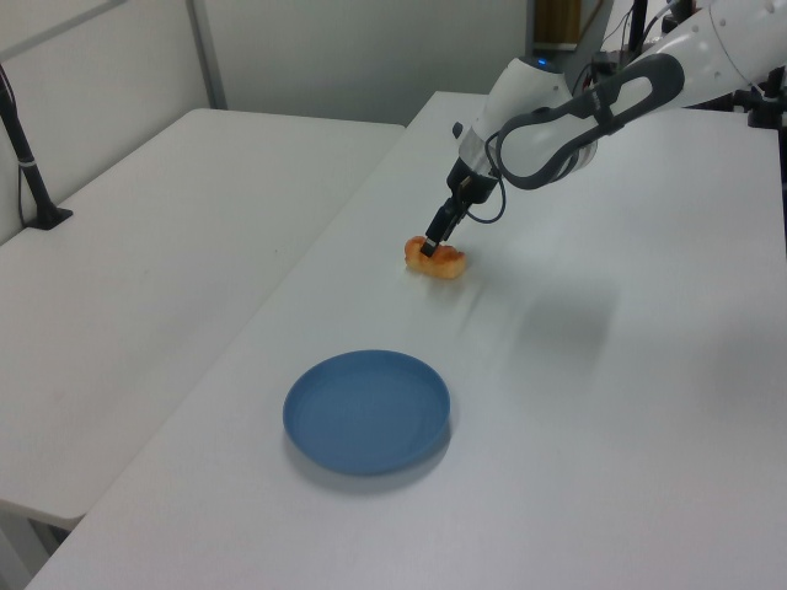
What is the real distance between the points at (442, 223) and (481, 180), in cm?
9.1
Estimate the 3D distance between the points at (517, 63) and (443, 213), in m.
0.25
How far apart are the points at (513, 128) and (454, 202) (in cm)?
21.0
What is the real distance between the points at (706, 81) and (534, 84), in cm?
23.8
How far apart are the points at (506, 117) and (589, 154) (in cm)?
13.2
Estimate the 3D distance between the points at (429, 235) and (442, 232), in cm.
2.3
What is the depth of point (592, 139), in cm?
96.6
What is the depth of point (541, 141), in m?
0.99
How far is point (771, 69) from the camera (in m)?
0.91
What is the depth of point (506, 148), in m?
1.01
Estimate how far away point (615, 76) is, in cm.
93.9
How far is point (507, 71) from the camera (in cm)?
108.6
